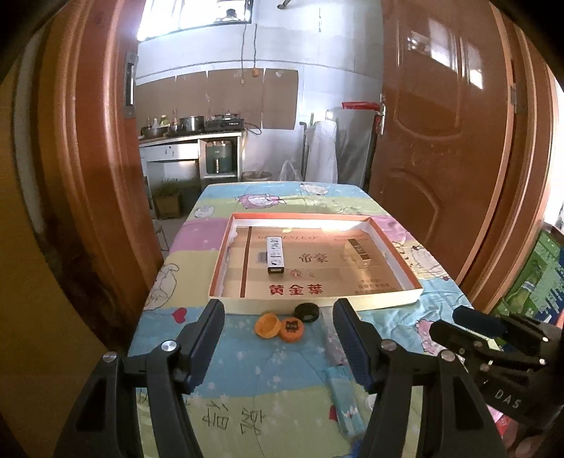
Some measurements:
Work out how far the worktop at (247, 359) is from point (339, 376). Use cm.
10.0
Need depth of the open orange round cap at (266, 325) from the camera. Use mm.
243
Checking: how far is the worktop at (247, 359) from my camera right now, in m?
0.211
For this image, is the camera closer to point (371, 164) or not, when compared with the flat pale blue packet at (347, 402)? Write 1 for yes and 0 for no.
0
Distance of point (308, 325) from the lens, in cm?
25.4
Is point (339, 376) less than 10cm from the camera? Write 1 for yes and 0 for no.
0
